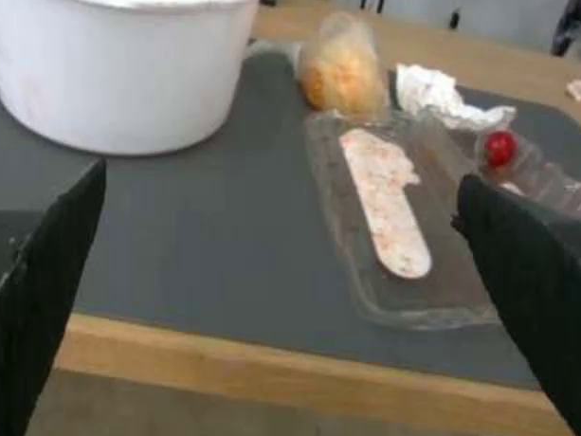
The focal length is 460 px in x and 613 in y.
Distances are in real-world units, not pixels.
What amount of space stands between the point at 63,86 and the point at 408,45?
0.56 meters

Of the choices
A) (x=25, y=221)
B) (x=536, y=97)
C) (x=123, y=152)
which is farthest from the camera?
(x=536, y=97)

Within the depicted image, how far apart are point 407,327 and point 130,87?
191 millimetres

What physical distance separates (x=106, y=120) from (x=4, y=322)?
0.22m

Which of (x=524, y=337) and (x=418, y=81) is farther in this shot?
(x=418, y=81)

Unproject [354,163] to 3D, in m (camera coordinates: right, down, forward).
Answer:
(0.049, -0.032, 0.365)

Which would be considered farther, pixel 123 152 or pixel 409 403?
pixel 123 152

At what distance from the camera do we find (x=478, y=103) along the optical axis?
1.883 ft

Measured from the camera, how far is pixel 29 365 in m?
0.09

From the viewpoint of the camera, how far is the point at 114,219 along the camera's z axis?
25.9 cm

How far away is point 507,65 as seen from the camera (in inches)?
29.46

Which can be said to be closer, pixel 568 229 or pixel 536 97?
pixel 568 229

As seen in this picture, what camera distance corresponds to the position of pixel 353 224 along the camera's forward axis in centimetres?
31.6

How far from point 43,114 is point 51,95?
1.5 cm

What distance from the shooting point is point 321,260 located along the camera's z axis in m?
0.28

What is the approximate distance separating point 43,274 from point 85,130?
21.1 centimetres

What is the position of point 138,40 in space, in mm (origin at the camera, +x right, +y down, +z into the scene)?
(-89, -78, 258)

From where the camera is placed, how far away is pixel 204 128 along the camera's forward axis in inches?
12.96

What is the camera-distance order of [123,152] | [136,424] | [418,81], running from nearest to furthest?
[123,152] → [418,81] → [136,424]

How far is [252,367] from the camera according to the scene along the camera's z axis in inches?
8.57

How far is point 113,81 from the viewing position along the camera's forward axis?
265 millimetres

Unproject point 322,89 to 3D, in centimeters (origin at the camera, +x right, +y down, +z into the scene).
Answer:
(2.9, -9.0, 42.8)

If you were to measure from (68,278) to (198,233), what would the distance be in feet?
0.55
